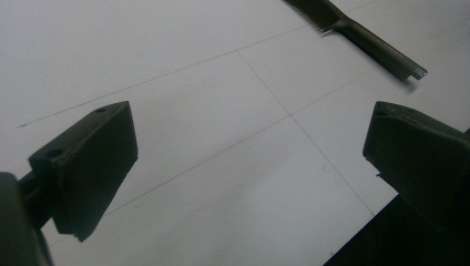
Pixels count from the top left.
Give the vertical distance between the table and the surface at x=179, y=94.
0 mm.
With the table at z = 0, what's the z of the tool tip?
87 mm.
